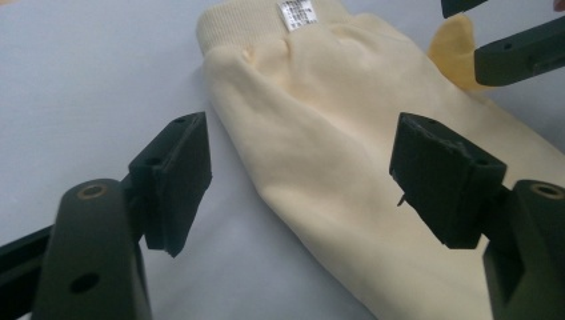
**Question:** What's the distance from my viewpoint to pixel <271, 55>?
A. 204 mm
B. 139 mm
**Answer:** B

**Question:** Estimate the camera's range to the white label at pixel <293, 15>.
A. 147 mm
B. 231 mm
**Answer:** A

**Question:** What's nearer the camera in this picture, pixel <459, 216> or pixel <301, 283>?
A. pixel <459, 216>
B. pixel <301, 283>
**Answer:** A

